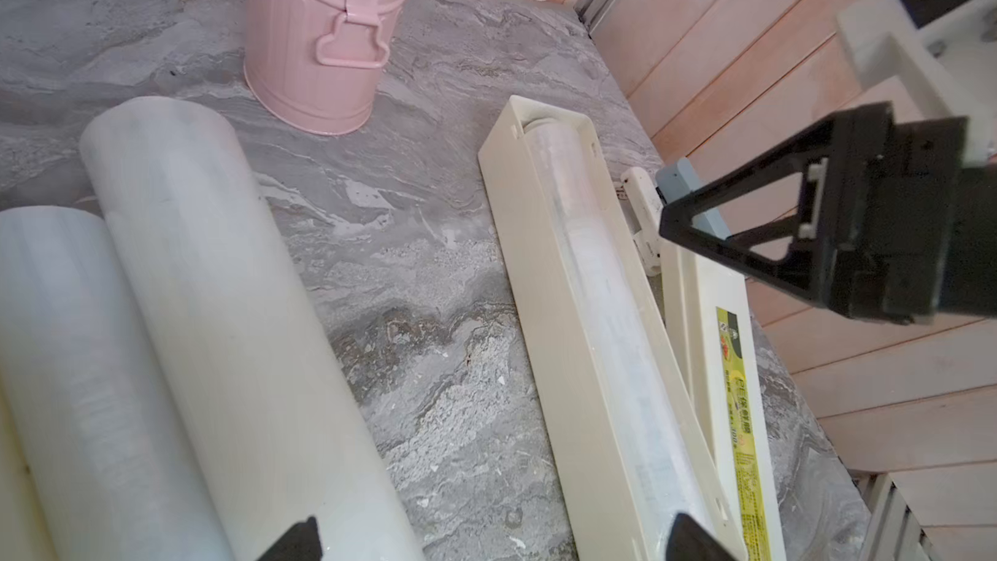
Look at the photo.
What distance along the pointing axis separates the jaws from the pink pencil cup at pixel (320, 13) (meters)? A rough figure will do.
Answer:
0.21 meters
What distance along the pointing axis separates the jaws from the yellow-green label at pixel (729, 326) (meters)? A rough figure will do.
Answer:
0.25 meters
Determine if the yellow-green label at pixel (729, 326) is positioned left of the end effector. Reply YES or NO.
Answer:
NO
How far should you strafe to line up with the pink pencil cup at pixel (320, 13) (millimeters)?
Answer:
Left: 95 millimeters
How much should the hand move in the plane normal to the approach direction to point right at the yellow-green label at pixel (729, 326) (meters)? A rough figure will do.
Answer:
Right: 0.21 meters, then down: 0.09 meters
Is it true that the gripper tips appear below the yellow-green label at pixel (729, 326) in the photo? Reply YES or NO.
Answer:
YES
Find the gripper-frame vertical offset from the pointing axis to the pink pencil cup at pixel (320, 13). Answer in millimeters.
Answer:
Up: 117 millimeters
